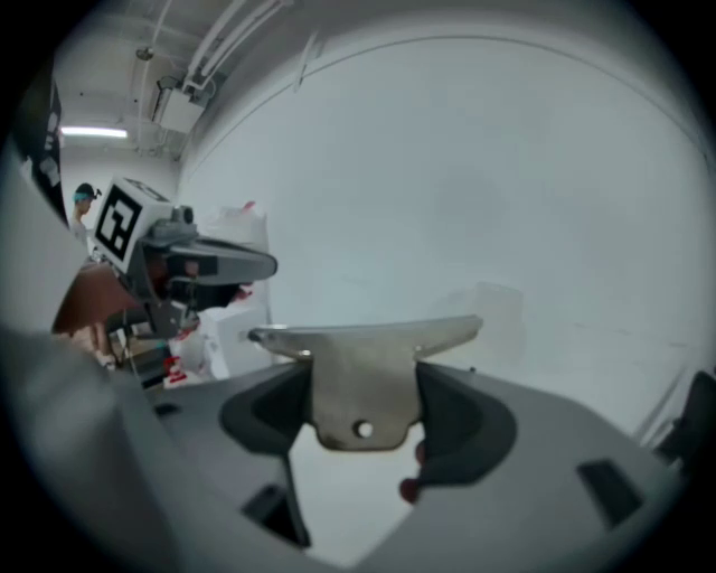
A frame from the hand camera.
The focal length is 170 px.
<question>distance camera pixel [328, 185]
A: 582 millimeters
B: 278 millimeters</question>
<answer>A</answer>
<question>Distance of pixel [505, 264] from the lens?
A: 698 millimeters
B: 196 millimeters
C: 369 millimeters
D: 1317 millimeters</question>
<answer>C</answer>
<question>Which sits closer to the camera, pixel [432, 283] or pixel [320, 252], in this frame?
A: pixel [432, 283]
B: pixel [320, 252]</question>
<answer>A</answer>
<question>Pixel [356, 232] closer than pixel [262, 303]?
A: Yes
B: No</question>
<answer>A</answer>
